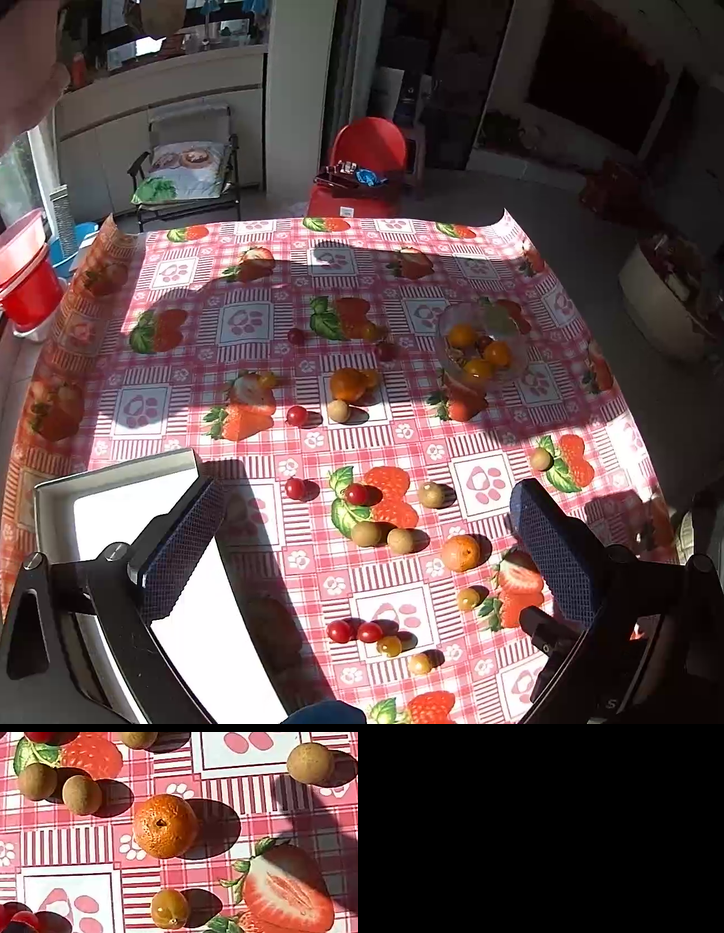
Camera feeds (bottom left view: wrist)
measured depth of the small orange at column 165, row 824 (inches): 8.7
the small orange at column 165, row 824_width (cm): 3.6
